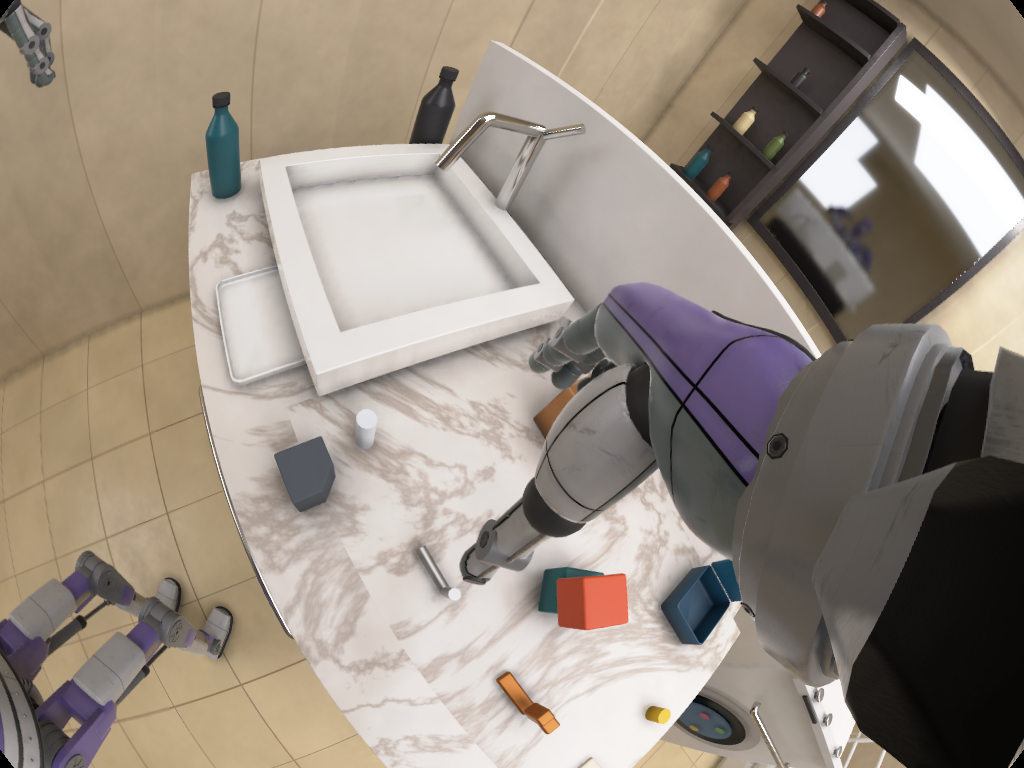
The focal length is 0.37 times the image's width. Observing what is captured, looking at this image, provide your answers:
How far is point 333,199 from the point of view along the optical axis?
513mm

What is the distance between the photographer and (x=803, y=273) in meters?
1.453

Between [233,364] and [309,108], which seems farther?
[309,108]

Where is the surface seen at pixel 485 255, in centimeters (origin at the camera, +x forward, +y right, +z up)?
(57.6, -4.2, 20.3)

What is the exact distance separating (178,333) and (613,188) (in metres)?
1.608

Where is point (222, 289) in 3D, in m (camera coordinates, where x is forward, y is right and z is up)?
(0.380, -0.374, 0.122)

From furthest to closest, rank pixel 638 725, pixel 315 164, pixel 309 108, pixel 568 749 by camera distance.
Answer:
pixel 309 108, pixel 315 164, pixel 638 725, pixel 568 749

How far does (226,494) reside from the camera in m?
0.450

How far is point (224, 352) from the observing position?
35.3cm

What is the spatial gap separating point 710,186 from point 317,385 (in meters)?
2.084

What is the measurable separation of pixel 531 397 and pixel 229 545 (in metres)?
1.118

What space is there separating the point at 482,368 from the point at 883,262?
1936mm

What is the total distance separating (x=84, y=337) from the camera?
0.860 meters

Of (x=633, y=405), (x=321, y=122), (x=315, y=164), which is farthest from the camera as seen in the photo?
(x=321, y=122)

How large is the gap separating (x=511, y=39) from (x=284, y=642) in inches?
86.30

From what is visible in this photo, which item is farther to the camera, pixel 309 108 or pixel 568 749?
pixel 309 108

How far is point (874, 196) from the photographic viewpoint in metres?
1.007

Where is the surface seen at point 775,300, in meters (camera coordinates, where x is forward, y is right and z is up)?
(0.367, 0.312, 0.099)

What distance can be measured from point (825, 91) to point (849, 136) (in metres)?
0.239

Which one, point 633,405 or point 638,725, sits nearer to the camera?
point 633,405

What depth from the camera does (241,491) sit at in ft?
0.986

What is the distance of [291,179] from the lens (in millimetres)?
472

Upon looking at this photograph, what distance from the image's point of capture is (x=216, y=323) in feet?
1.188
